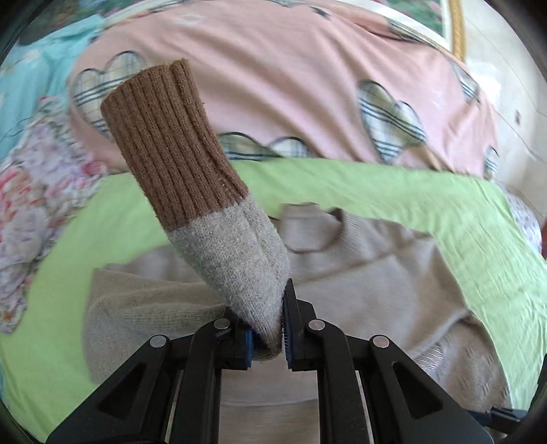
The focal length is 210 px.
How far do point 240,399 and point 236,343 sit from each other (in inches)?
5.07

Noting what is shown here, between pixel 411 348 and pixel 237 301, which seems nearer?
pixel 237 301

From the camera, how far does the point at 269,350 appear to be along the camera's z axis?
0.275ft

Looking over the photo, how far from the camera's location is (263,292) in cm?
8.1

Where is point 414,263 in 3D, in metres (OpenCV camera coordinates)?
(0.218, 0.051, 0.258)

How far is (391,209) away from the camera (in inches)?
13.60

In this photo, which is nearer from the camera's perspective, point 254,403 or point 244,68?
point 254,403

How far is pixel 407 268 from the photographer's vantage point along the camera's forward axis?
0.835 ft

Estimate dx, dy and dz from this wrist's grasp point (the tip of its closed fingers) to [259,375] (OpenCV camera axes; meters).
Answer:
(-0.009, 0.097, 0.028)

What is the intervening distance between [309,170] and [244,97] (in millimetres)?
182

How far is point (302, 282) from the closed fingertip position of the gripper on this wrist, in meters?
0.114

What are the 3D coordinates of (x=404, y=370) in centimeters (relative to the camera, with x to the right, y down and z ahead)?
(4.6, 4.8, 4.8)

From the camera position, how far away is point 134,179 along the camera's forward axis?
346mm

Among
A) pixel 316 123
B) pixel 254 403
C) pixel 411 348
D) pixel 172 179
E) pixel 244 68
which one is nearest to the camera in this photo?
pixel 172 179

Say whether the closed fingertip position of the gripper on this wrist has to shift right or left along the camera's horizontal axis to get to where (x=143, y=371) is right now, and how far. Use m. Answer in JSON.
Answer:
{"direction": "left", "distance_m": 0.043}

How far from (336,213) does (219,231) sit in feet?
0.814

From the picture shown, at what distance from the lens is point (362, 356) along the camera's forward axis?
63mm

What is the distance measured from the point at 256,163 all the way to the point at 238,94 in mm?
137

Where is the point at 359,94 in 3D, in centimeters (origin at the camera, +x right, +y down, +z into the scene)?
(17.3, -25.9, 31.8)

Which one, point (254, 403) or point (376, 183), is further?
point (376, 183)

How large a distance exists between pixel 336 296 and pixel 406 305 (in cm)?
10.1

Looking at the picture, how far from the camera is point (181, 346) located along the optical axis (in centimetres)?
6.7

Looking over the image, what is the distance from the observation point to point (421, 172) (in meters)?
0.417

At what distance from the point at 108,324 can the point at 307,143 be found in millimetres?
414

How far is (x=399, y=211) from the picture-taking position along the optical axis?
0.344 m

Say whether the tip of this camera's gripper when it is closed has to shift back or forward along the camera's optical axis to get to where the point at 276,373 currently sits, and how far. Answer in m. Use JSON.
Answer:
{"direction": "forward", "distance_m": 0.030}

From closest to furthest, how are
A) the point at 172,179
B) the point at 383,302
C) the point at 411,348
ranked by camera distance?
the point at 172,179 < the point at 411,348 < the point at 383,302
